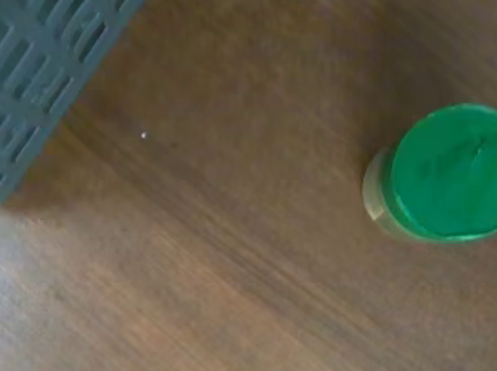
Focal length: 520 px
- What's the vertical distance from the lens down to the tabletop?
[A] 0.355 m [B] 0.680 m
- [A] 0.355 m
